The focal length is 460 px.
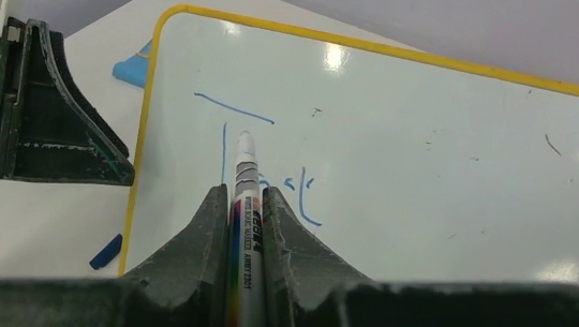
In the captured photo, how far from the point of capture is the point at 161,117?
0.34m

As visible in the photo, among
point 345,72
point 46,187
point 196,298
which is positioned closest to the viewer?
point 196,298

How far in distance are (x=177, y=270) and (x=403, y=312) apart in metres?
0.06

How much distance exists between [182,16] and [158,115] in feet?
0.25

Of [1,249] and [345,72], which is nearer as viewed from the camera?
[345,72]

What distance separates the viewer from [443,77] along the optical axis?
0.27m

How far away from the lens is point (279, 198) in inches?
5.18

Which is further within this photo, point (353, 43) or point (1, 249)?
point (1, 249)

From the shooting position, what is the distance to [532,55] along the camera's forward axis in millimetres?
623

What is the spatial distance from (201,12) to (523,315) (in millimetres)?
318

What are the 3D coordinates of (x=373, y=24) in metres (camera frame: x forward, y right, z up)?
(0.731, 0.131, 0.219)

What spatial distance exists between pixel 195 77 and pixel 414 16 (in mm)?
459

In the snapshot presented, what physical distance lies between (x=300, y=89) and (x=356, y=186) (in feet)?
0.24

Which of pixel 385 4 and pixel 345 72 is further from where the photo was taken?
pixel 385 4

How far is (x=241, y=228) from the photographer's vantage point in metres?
0.12

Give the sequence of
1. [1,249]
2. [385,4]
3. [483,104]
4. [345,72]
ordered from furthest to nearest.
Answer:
[385,4] → [1,249] → [345,72] → [483,104]

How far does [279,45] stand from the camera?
0.30 metres

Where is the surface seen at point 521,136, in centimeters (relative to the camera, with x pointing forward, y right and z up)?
(26.7, 12.8, 1.5)

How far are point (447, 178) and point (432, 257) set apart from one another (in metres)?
0.05

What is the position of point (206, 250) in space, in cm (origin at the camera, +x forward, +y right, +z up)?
(9.2, -1.7, -1.7)

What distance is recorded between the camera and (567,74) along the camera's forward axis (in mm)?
612

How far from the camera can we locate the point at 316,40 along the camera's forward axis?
0.970ft

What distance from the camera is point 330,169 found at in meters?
0.31
